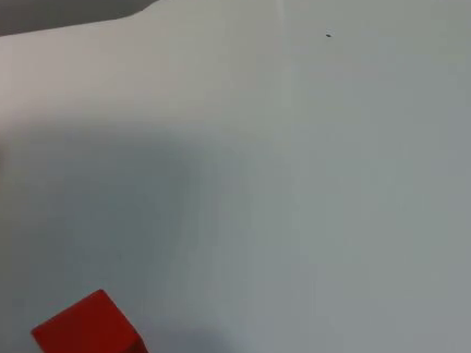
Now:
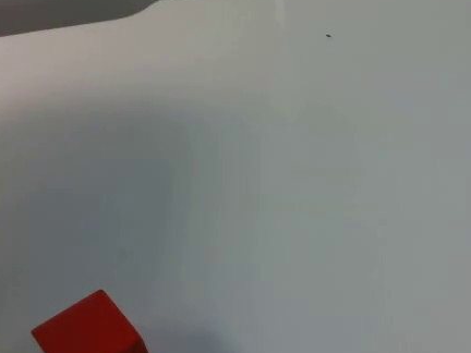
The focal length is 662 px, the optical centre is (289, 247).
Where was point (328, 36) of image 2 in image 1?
[328, 36]
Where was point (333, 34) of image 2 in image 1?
[333, 33]
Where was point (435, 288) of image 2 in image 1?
[436, 287]
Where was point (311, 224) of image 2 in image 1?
[311, 224]
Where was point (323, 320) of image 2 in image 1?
[324, 320]
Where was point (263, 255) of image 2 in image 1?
[263, 255]
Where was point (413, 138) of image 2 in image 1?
[414, 138]
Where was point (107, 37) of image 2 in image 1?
[106, 37]
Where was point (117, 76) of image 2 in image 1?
[116, 76]
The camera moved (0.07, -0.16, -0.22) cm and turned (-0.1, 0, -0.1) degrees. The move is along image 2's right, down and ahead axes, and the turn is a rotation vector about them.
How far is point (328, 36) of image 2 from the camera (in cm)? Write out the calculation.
Same point in image 1: (328, 36)
Lens distortion: small
Without the rotation = (328, 36) rotated by (0.1, 0, 0.1) degrees = (328, 35)
Parallax in y = 35 − 36 = -1 px, too small to triangulate
Depth ≈ 67.0 cm
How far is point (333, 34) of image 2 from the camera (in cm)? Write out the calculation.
Same point in image 1: (333, 33)
Lens distortion: small
Without the rotation = (333, 33) rotated by (0.1, 0, 0.1) degrees = (333, 32)
Parallax in y = 32 − 34 = -2 px, too small to triangulate
Depth ≈ 67.2 cm
